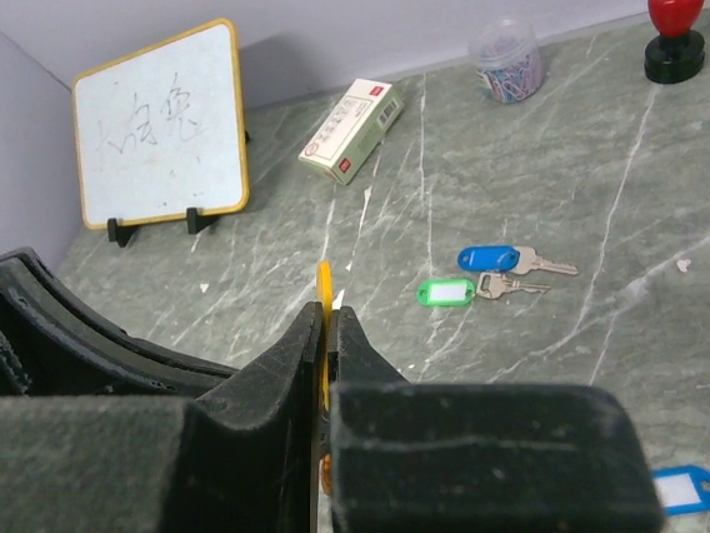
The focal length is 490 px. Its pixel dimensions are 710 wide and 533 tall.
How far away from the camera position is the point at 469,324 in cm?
37.5

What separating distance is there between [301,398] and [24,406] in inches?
2.08

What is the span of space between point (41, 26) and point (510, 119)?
636 mm

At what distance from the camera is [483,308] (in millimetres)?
376

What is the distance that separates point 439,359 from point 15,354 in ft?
0.99

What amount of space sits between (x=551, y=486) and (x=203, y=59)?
0.60m

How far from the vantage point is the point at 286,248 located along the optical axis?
1.671 feet

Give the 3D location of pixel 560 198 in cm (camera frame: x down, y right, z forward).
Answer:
(-5.5, 16.4, 39.2)

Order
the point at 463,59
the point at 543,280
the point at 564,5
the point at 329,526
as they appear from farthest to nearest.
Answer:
the point at 463,59
the point at 564,5
the point at 543,280
the point at 329,526

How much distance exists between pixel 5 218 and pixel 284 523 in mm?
785

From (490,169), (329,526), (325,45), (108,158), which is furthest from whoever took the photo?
(108,158)

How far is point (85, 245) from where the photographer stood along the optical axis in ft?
2.32

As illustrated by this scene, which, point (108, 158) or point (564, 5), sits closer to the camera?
point (564, 5)

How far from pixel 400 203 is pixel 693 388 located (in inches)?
10.67

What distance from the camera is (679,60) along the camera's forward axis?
15.06 inches

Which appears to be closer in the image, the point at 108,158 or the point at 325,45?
the point at 325,45

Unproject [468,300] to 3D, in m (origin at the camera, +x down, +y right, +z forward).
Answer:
(0.026, 0.087, 0.382)

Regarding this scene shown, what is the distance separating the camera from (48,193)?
72.9 centimetres

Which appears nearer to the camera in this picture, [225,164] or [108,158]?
[225,164]

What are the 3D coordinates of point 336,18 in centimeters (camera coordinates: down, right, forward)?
(-28.0, -2.0, 54.6)

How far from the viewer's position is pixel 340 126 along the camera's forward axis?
0.51 meters

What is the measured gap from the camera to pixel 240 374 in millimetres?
92

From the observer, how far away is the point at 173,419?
3.3 centimetres
